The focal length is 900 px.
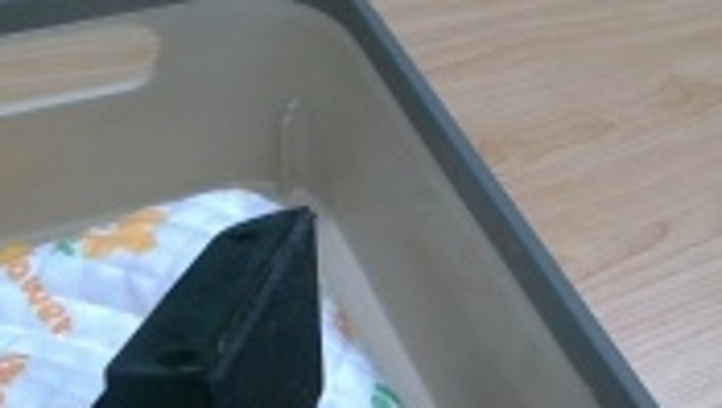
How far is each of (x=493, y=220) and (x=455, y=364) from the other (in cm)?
5.5

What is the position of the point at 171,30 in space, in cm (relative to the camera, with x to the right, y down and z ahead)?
(-5.6, -5.2, 27.9)

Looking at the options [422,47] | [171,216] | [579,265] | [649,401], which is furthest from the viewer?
[422,47]

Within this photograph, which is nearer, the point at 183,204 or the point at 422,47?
the point at 183,204

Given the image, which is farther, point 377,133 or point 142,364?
point 377,133

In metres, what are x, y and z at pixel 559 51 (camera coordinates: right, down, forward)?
(0.091, -0.070, 0.403)

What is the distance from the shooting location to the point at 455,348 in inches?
9.69

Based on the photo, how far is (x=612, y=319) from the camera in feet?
0.975

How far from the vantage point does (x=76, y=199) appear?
0.302 metres

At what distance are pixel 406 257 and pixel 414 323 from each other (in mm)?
21

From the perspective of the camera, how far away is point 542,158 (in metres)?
0.352

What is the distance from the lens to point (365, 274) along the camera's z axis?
30.1 cm

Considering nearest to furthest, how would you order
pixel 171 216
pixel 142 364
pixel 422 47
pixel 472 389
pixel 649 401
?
pixel 142 364 < pixel 649 401 < pixel 472 389 < pixel 171 216 < pixel 422 47

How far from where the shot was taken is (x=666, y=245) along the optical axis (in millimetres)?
322

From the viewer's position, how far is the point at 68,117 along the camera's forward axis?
0.284 m

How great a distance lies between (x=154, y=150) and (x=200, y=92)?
25mm

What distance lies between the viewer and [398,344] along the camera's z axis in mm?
284

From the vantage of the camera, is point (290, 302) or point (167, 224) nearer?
point (290, 302)

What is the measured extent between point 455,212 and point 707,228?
14.6 centimetres

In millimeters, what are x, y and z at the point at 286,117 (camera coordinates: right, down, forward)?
(-24, -29, 305)

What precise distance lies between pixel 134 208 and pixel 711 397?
0.660 ft

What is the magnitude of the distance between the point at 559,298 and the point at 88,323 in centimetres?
12.5

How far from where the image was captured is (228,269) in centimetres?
8.8
